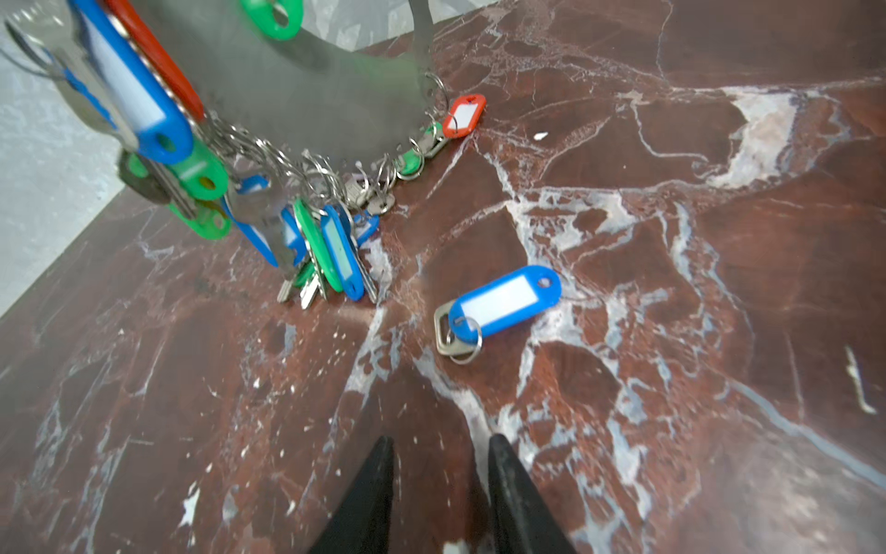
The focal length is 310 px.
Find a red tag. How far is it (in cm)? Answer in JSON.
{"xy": [465, 110], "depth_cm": 21.1}
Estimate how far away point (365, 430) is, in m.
0.127
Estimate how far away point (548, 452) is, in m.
0.102
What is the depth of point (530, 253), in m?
0.142
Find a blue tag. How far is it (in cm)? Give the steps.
Pixel: (527, 291)
Edges: (451, 328), (559, 277)
Apparent size = √((559 - 451)² + (328 - 277)²) = 119 px
Real size ≈ 4.9 cm
Distance from the camera = focal length · real size / apparent size = 310 · 4.9 / 119 = 12.8 cm
